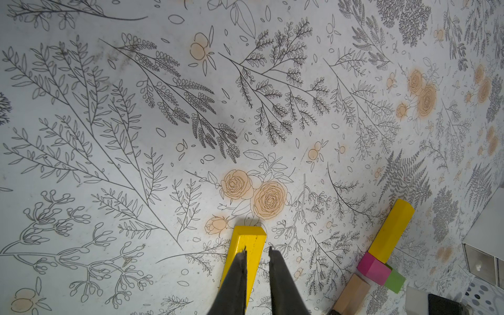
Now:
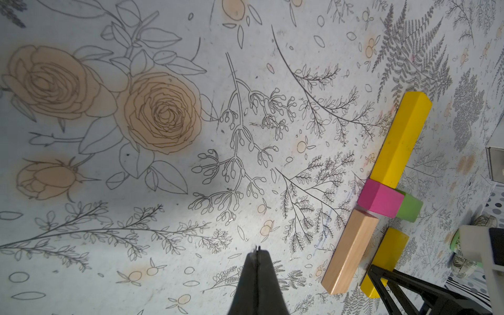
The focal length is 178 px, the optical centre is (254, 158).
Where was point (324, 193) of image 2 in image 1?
[337, 256]
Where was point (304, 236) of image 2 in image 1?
[318, 284]
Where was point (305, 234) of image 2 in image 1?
[319, 283]
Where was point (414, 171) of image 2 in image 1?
[400, 252]
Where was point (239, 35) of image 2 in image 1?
[312, 166]
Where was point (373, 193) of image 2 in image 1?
[369, 263]
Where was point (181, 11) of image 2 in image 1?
[291, 156]
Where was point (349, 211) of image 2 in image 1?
[350, 273]
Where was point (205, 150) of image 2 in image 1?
[280, 220]
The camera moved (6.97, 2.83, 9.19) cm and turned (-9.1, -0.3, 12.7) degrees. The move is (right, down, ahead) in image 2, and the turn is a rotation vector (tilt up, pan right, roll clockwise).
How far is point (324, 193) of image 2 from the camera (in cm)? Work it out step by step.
Match in image 1: (337, 256)
Lens distortion: small, but non-square pixels can throw off triangulation
Depth ≈ 17.2 cm
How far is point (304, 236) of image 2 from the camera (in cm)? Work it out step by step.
Match in image 1: (318, 284)
Lens distortion: small, but non-square pixels can throw off triangulation
Depth ≈ 17.5 cm
